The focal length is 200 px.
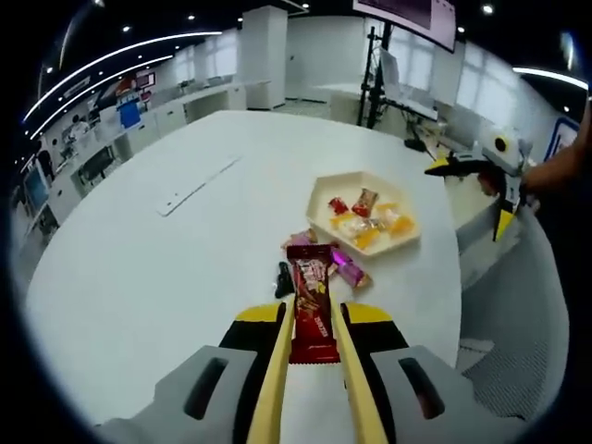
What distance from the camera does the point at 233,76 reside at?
3.44 meters

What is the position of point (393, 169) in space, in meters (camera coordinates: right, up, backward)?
(0.232, 0.138, -0.501)

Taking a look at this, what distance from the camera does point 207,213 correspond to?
0.35m

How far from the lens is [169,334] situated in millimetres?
180

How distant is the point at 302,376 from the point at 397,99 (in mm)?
992

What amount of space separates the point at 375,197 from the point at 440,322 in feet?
0.88

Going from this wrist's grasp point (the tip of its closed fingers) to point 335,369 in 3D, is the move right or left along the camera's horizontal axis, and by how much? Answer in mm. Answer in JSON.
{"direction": "right", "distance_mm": 31}

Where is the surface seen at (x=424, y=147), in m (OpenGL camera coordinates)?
(0.437, 0.275, -0.625)

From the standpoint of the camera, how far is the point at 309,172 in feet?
1.52

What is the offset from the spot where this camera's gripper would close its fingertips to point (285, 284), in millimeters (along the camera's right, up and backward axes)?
(-31, -36, -123)

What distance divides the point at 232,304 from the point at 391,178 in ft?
1.47

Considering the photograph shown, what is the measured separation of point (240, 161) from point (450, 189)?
7.485 feet

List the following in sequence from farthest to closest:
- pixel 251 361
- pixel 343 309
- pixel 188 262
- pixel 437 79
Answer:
1. pixel 437 79
2. pixel 188 262
3. pixel 343 309
4. pixel 251 361

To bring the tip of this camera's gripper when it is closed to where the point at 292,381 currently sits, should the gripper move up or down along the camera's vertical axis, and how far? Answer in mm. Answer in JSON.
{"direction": "down", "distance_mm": 133}

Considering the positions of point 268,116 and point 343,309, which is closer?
point 343,309

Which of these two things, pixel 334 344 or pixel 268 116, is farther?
pixel 268 116

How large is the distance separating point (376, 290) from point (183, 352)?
11.00 inches

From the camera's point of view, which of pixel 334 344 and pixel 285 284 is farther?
pixel 285 284

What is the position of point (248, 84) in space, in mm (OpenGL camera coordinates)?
(-1088, 2352, -2703)

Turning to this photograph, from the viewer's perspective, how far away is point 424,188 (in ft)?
1.47

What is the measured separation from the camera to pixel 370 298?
245 millimetres

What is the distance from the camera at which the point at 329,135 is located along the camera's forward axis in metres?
0.65

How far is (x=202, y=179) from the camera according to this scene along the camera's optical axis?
42.9 cm

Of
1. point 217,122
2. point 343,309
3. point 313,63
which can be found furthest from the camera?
point 313,63

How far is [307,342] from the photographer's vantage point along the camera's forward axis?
0.329 ft

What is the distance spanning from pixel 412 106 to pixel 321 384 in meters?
0.95

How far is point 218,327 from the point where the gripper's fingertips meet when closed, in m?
0.17
